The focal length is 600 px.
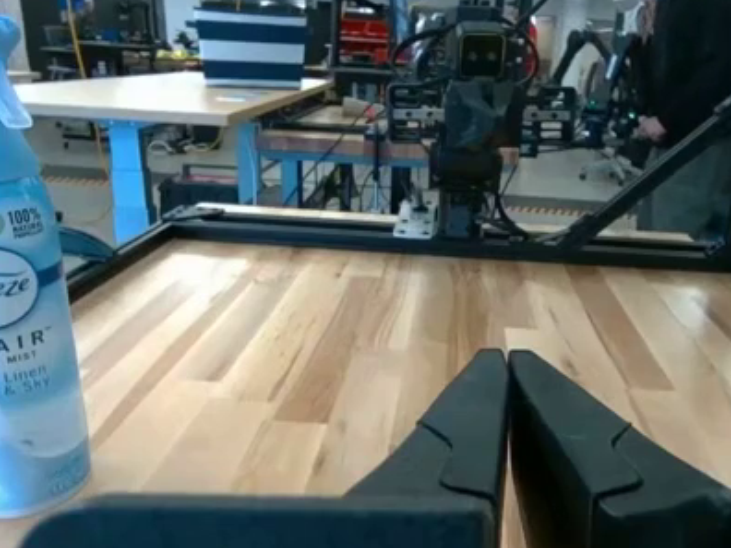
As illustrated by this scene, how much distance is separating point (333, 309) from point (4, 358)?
31.8 cm

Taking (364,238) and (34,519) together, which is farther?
(364,238)

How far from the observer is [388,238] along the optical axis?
0.766 metres

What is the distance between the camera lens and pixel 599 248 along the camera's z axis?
2.424 ft

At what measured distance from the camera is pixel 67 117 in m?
1.525

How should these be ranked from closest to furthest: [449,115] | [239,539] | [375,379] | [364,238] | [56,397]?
[239,539] → [56,397] → [375,379] → [449,115] → [364,238]

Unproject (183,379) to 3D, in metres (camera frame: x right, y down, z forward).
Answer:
(-0.135, 0.080, 0.479)

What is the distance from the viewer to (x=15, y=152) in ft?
0.972

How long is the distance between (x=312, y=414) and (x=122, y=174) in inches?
61.69

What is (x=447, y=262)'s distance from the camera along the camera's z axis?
73.1cm

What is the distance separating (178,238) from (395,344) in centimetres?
39.3

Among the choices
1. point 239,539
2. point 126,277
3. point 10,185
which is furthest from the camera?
point 126,277

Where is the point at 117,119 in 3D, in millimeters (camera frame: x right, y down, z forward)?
(-585, -372, 1534)

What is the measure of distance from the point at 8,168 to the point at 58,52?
5.271 metres

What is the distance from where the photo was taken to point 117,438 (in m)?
0.410

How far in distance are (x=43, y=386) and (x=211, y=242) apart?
1.549 ft

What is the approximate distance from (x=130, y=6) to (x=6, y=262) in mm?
5048

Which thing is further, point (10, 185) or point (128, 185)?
point (128, 185)

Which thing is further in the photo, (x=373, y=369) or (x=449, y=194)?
(x=449, y=194)

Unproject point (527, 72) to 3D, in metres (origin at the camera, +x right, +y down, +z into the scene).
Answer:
(0.164, -0.204, 0.589)

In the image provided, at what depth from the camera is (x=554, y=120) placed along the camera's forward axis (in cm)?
58.3

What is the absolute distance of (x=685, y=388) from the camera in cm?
45.0

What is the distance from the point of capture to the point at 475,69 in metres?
0.566
